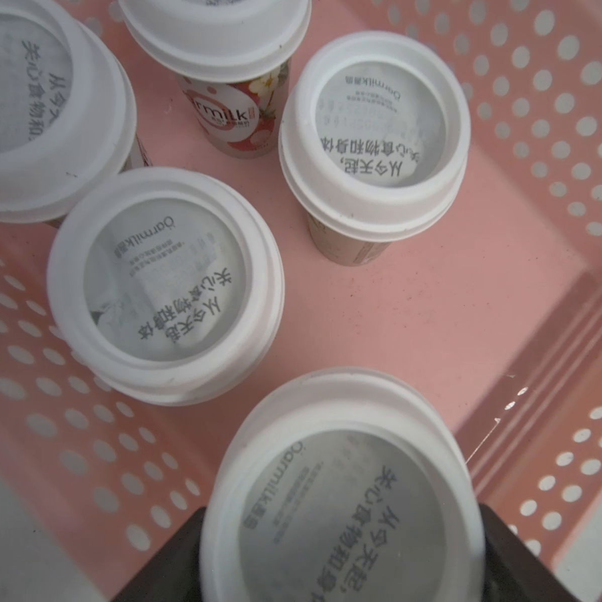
### If you stood in front of the camera looking at it, would the white-lidded cup at (165, 270) be on your left?
No.

### After mirroring the image left-to-right, which would appear higher, the white-lidded cup at (165, 270) or the yogurt cup at (225, 44)?
The yogurt cup.

